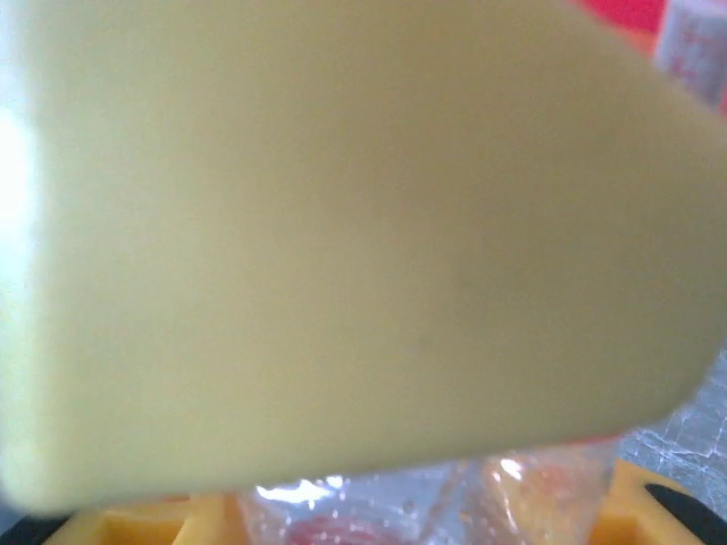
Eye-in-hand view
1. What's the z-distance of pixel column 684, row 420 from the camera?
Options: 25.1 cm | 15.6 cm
25.1 cm
